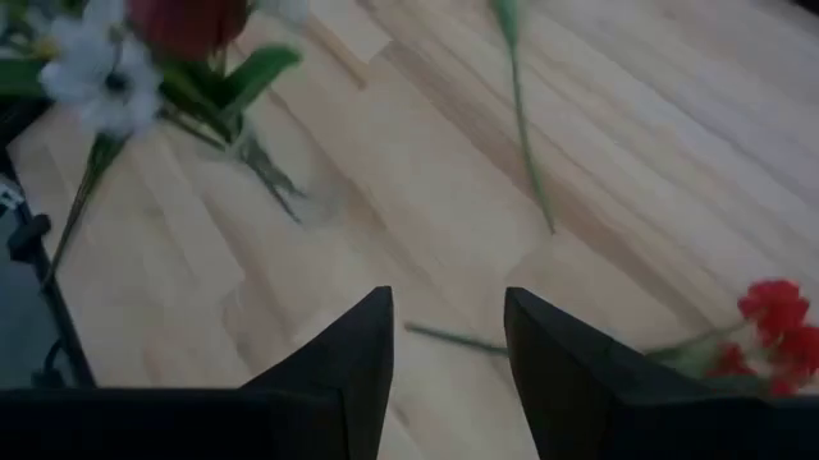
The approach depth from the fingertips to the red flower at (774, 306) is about 158 mm.
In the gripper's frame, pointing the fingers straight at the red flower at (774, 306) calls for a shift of 243 mm right and 94 mm down.
